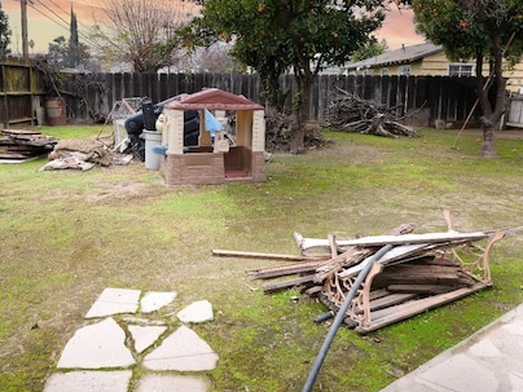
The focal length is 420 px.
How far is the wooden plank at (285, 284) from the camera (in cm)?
319.5
